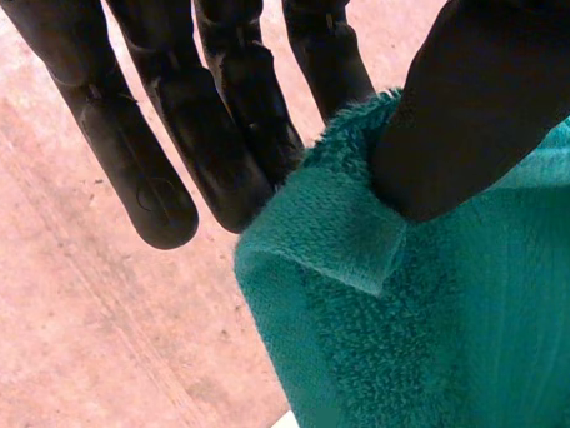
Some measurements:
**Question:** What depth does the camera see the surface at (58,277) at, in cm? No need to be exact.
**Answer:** 63

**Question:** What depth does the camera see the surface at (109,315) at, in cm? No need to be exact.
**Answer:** 65

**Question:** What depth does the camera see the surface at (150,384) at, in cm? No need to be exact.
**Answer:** 65

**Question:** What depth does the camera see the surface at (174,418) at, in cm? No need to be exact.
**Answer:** 65

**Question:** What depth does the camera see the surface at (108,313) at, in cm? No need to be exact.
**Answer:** 65

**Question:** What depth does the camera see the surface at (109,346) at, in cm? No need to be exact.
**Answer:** 64

